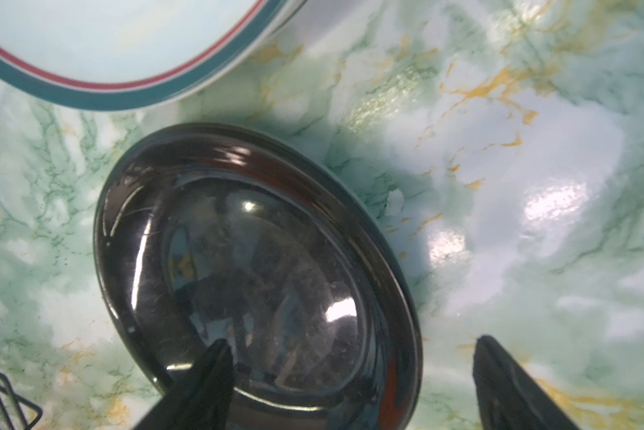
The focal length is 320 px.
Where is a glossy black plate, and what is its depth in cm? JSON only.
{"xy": [240, 249], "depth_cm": 13.9}
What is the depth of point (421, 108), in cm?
11.1
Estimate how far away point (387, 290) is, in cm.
10.5
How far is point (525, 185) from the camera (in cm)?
10.9
